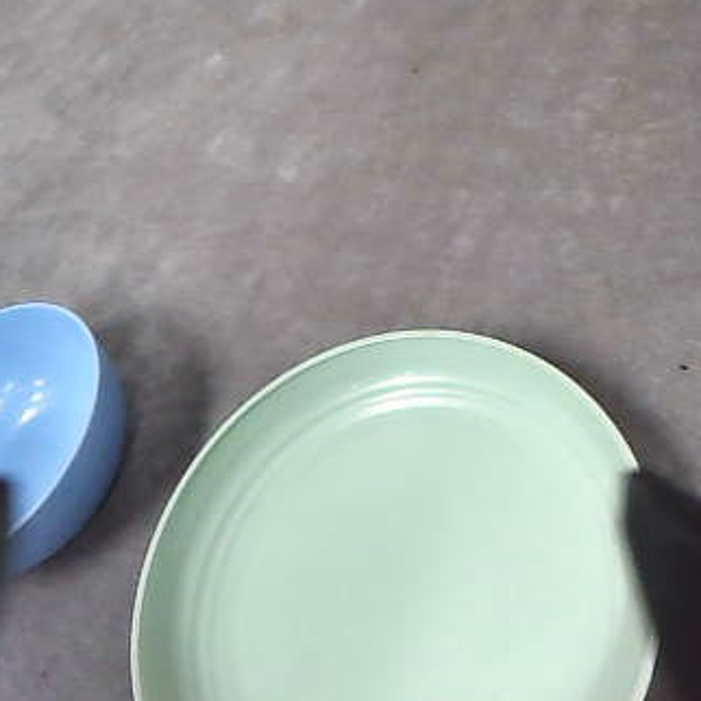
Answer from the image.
- Operator question: is the blue bowl at pixel (18, 399) to the gripper's left in this view? Answer in JSON.
- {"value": true}
- vertical offset of the green plate at pixel (390, 597) from the tool axis in the gripper frame in cm? Answer in JSON. Use signs: + is up.
- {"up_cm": -17.0}
- hmm, the green plate at pixel (390, 597)... left of my hand or right? Answer in JSON.
- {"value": "right"}
- Ignoring left-right and up-down, how far ahead of the fingers along the gripper's axis is the green plate at pixel (390, 597) in cm? Answer in JSON.
- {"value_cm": 18.6}
- Forward gap along the gripper's axis between gripper tips and the blue bowl at pixel (18, 399) in cm? Answer in JSON.
- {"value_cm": 33.8}
